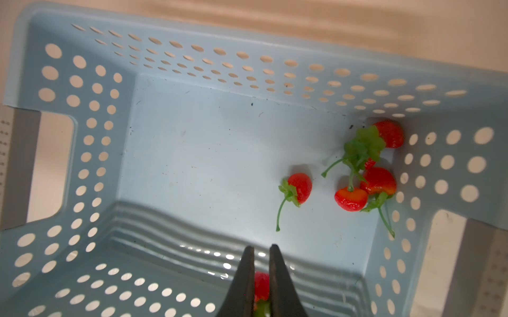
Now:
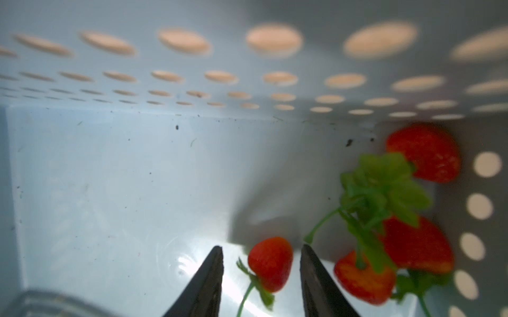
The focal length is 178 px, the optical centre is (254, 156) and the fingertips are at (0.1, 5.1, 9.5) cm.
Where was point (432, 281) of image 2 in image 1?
[386, 197]
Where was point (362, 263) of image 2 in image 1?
[351, 187]
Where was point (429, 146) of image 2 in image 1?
[389, 130]
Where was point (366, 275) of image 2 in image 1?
[353, 194]
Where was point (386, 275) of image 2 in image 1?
[364, 195]
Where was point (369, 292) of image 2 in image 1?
[354, 204]
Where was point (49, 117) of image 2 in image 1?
[165, 85]
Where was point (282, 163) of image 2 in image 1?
[313, 134]
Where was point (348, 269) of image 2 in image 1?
[343, 192]
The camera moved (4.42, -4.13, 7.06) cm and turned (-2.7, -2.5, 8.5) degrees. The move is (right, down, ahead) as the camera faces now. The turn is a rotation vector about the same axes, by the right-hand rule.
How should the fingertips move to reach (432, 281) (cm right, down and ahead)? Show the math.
In image 1: (386, 197)
Lens distortion: small
Corrected for the turn = (386, 197) rotated by (2.7, 2.5, -8.5) degrees = (402, 169)
Shift in y = 169 − 281 = -112 px
Pixels from centre = 169 − 156 = 13 px
Depth = (focal length × move down − pixels from centre × move ahead) / shift = (178 × (-4.13) − 13 × 7.06) / (-112) = (-735.14 − 91.78) / (-112) = -826.92 / (-112) = 7.4 cm
Right of the camera ≈ 7.4 cm
Down from the camera ≈ 4.8 cm
Offset = (right, down, depth) − fingertips = (7.4, 4.8, 7.4) − (0.1, 5.1, 9.5) = (7.3, -0.3, -2.1) cm
Would closing now pinch that exact spot? no
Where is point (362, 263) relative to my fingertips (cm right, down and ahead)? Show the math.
In image 1: (351, 187)
Lens distortion: small
Corrected for the turn = (351, 187) rotated by (2.7, 2.5, -8.5) degrees = (364, 164)
Shift in y = 164 − 263 = -99 px
Pixels from centre = 164 − 156 = 8 px
Depth = (focal length × move down − pixels from centre × move ahead) / shift = (178 × (-4.13) − 8 × 7.06) / (-99) = (-735.14 − 56.48) / (-99) = -791.62 / (-99) = 8.0 cm
Right of the camera ≈ 4.8 cm
Down from the camera ≈ 4.5 cm
Offset = (right, down, depth) − fingertips = (4.8, 4.5, 8.0) − (0.1, 5.1, 9.5) = (4.7, -0.6, -1.5) cm
Would closing now pinch that exact spot? maybe
